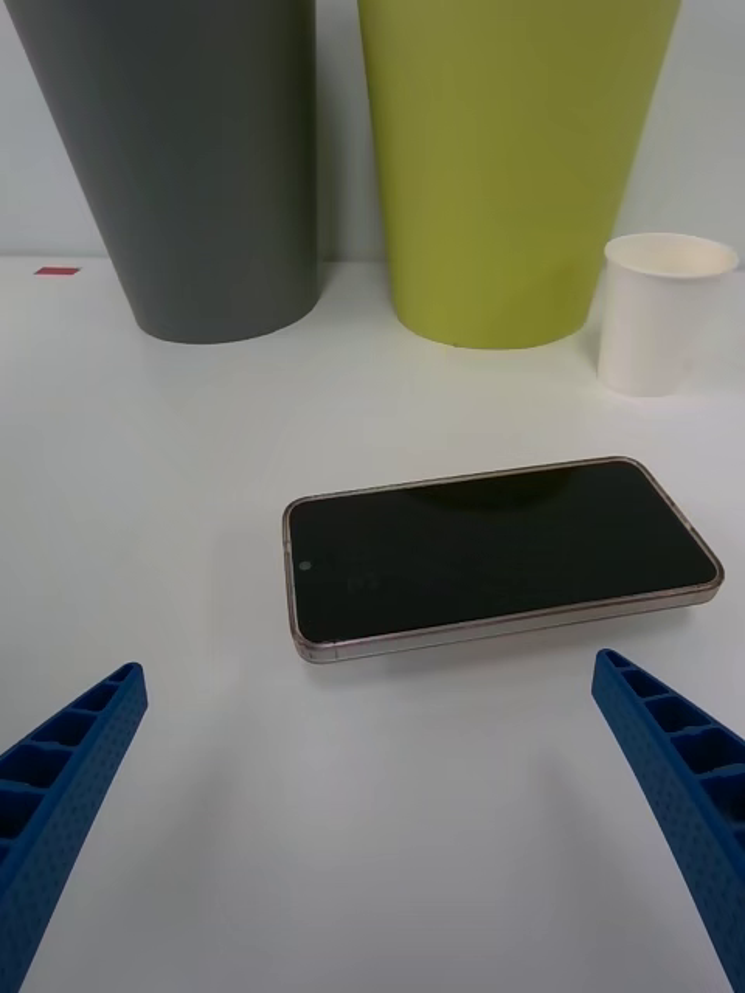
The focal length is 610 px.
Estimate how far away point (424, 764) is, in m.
0.21
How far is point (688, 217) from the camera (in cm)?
51.7
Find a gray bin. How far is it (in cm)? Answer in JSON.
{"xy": [197, 157], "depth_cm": 37.9}
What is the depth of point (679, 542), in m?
0.24
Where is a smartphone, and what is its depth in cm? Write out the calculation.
Pixel: (570, 543)
Edges: (287, 585), (687, 522)
Apparent size = √((687 - 287)² + (585 - 522)²) = 405 px
Actual size ≈ 16.3 cm
Distance from the camera = focal length · actual size / apparent size = 610 · 16.3 / 405 = 24.6 cm
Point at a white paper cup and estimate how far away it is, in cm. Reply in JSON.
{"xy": [655, 301], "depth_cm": 33.7}
